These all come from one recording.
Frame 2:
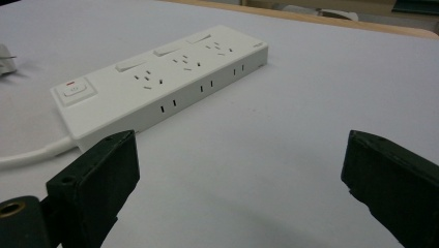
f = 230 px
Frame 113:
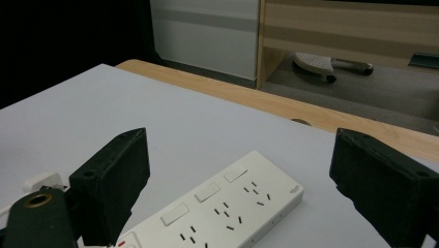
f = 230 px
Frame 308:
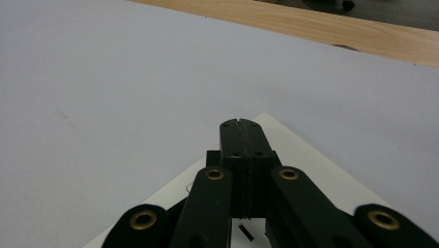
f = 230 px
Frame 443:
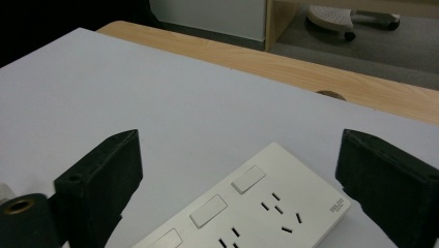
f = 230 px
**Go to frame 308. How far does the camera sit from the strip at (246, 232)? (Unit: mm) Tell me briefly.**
Around 75 millimeters.

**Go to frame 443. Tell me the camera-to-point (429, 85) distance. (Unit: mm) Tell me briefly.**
1167 millimeters, roughly.

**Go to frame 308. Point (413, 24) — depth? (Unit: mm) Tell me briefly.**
1256 millimeters or so.

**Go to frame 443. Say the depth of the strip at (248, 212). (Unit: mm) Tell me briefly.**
I'd say 179 millimeters.

